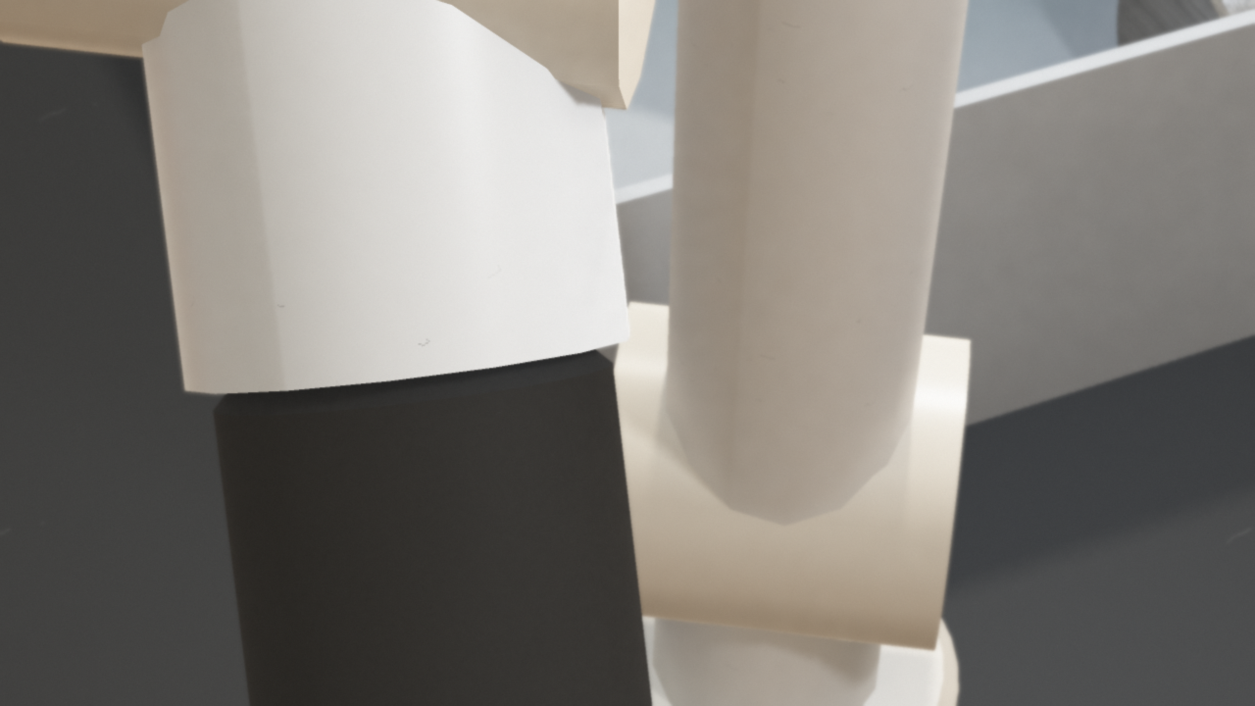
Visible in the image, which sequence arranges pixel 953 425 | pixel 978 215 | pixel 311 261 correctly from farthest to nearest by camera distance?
pixel 978 215, pixel 953 425, pixel 311 261

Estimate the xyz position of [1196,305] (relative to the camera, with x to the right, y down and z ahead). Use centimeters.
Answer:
(15.4, -1.3, 91.6)

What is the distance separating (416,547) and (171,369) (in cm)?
53.9

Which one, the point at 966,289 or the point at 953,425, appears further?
the point at 966,289

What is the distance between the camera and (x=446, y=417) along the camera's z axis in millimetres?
386

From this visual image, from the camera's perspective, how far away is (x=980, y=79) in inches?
39.49

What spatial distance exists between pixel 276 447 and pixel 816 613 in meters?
0.362

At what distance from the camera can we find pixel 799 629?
0.749 meters

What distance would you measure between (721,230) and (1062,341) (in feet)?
0.870

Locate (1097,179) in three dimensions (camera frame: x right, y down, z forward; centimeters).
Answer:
(11.9, -4.4, 86.1)

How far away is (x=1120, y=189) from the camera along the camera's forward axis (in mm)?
868

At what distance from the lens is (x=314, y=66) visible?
38.1 centimetres

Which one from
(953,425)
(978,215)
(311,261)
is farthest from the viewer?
(978,215)

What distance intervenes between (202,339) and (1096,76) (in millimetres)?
472

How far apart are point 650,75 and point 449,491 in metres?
0.622

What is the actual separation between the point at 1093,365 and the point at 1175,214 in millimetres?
53

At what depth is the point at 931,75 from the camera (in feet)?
2.038

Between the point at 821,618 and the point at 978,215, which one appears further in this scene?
the point at 978,215

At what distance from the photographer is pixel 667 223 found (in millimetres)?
805

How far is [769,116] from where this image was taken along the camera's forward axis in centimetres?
62.1

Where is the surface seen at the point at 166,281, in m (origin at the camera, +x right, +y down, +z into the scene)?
(-0.128, -0.020, 0.940)

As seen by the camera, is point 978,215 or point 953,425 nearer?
point 953,425

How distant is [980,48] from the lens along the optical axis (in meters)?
1.013
